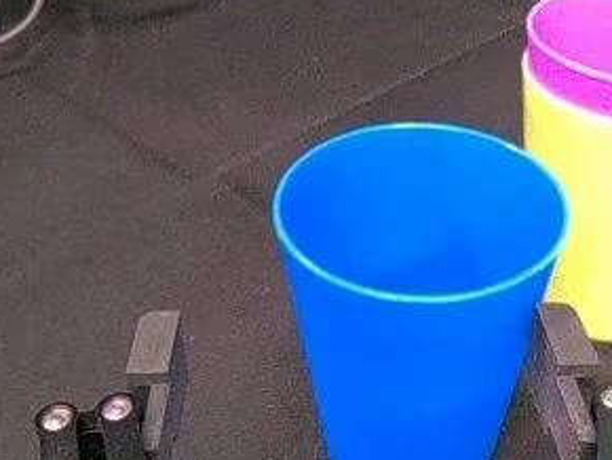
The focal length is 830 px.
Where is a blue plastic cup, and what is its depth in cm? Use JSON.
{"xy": [418, 233], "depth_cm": 22.2}
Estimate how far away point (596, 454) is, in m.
0.150
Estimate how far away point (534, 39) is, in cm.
21.8
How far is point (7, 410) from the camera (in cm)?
23.9
